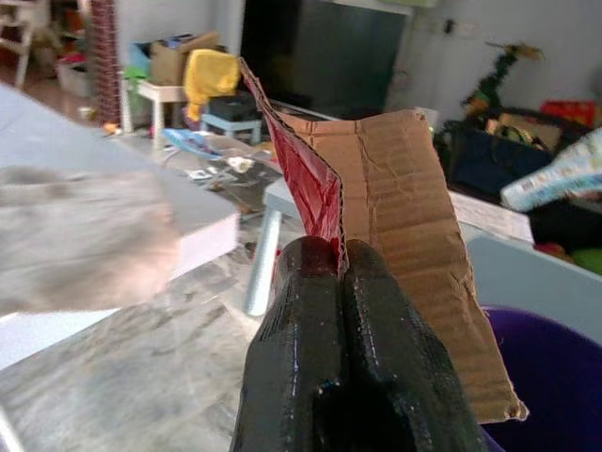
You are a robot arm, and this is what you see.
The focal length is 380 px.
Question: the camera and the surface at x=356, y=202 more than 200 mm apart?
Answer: no

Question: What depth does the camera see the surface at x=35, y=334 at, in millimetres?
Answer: 245 mm

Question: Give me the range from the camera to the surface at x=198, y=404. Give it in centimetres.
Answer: 96.5 cm

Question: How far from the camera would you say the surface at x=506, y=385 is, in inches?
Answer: 4.2 in

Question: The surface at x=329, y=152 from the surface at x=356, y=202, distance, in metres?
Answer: 0.025 m

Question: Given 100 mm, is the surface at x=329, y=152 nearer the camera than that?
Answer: no

